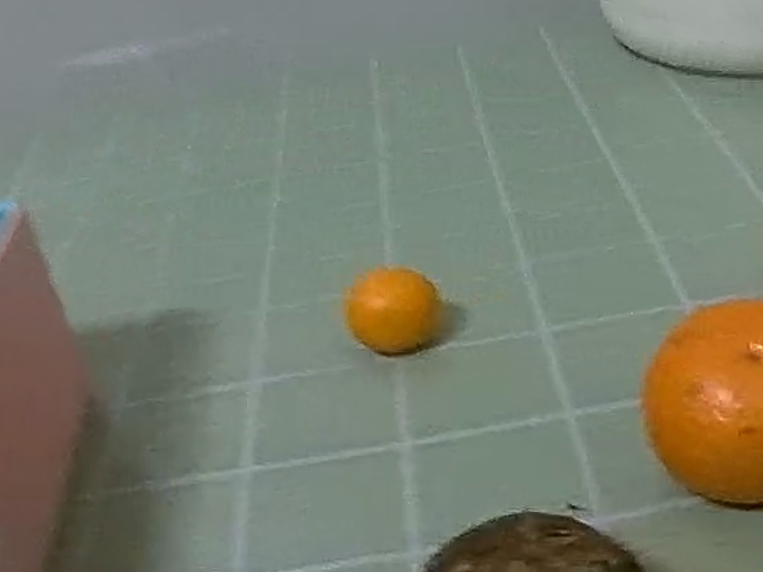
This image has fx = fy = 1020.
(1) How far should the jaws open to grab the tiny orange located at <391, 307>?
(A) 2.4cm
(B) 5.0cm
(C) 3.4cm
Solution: (A) 2.4cm
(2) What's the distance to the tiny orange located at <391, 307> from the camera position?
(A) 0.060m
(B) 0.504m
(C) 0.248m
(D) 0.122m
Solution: (C) 0.248m
